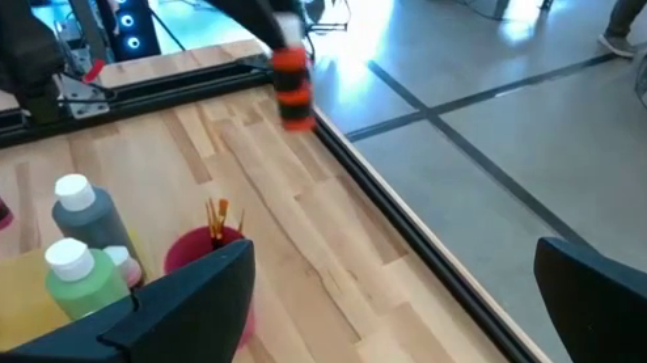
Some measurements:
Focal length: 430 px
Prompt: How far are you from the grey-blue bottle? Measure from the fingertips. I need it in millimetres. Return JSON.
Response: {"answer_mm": 379}

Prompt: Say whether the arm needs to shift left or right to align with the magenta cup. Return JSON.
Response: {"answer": "left"}

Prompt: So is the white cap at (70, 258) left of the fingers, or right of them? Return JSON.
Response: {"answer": "left"}

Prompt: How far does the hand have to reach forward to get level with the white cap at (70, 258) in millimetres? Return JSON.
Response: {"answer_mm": 187}

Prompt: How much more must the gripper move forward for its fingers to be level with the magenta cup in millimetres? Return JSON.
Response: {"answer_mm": 256}

